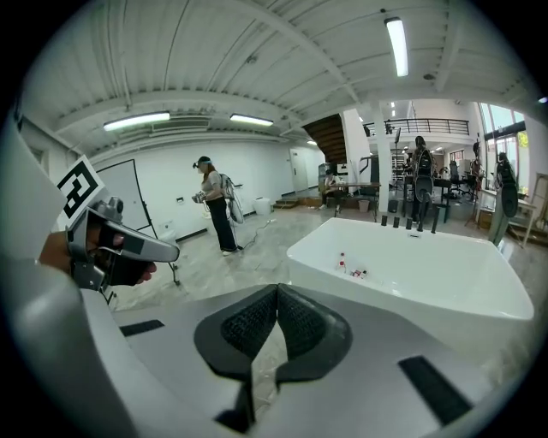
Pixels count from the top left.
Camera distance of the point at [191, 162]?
3.01 m
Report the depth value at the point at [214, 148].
3.38 m
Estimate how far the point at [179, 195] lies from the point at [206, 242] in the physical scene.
1.53 m
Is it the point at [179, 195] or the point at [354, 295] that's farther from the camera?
the point at [179, 195]
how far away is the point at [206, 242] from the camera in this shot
2.72 m
